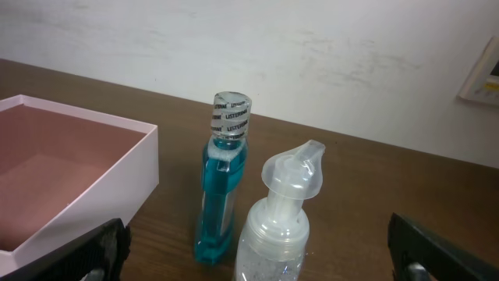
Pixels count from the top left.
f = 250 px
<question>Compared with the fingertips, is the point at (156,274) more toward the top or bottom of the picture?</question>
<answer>The point at (156,274) is closer to the bottom edge than the fingertips.</answer>
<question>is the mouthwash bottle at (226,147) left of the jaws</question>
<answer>Yes</answer>
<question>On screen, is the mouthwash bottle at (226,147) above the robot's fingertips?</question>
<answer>Yes.</answer>
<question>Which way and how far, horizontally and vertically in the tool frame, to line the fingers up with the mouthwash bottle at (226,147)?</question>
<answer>You'd move 1.8 cm left and 2.2 cm down.</answer>
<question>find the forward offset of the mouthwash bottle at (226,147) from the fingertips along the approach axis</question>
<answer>11.6 cm or so.</answer>
